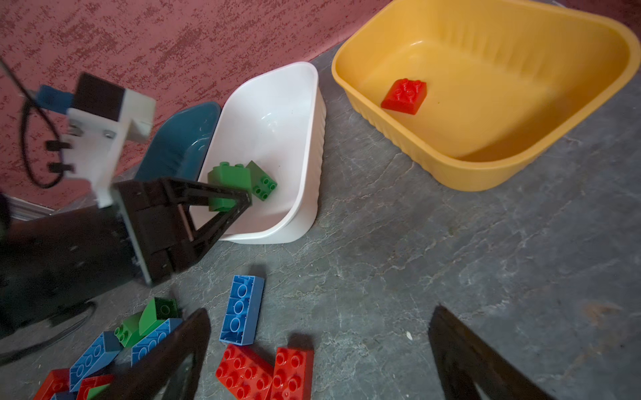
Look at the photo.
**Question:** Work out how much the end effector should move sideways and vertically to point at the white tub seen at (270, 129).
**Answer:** 7.4 centimeters left and 0.6 centimeters up in the gripper's frame.

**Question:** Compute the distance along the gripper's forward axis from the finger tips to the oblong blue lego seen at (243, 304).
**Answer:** About 11.1 centimeters.

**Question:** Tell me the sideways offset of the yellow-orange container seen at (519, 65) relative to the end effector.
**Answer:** 22.0 centimeters right, roughly.

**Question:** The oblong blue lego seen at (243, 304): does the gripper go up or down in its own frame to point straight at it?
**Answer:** In the gripper's own frame, pointing straight at the oblong blue lego seen at (243, 304) requires the gripper to move down.

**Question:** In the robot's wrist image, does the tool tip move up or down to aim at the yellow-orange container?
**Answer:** The gripper should go up.

